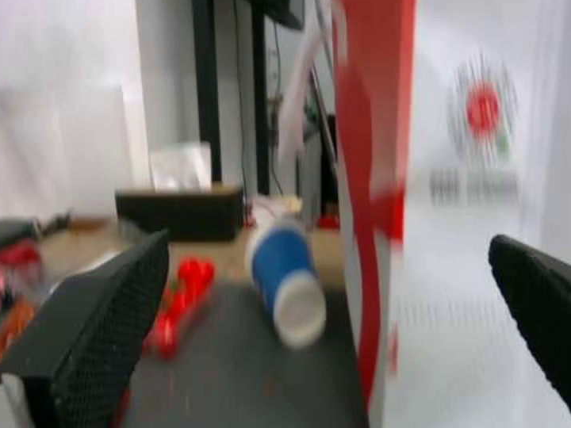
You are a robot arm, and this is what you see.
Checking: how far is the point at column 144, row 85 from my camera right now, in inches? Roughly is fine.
33 inches
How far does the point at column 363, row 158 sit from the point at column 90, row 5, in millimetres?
754 millimetres
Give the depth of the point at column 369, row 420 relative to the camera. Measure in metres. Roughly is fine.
0.29 metres
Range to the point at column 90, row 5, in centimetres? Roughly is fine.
81 centimetres
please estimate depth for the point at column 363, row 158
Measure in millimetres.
286 millimetres
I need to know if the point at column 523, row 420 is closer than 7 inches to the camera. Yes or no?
no
